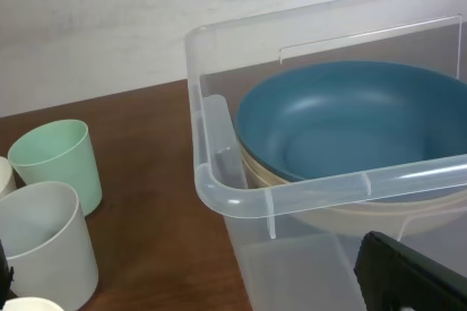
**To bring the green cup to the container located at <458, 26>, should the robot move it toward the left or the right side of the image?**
Right

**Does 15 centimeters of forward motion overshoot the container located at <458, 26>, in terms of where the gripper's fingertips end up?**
No

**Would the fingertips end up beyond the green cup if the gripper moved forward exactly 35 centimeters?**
Yes

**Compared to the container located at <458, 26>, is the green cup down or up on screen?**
Down

